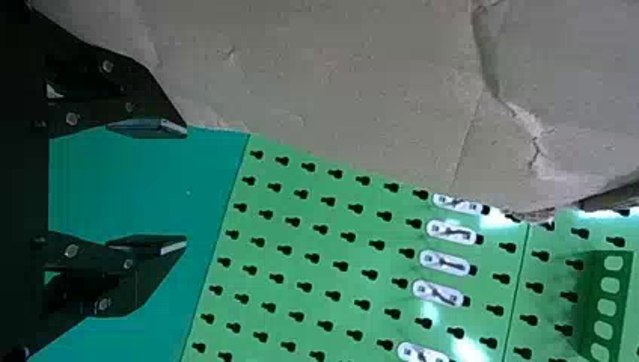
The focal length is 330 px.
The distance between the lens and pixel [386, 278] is 0.528 m.
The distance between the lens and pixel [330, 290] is 0.536 m.
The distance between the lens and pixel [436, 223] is 0.534 m.
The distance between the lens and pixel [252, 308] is 0.549 m.
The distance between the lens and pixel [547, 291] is 0.491 m.
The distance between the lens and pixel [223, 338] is 0.546 m.
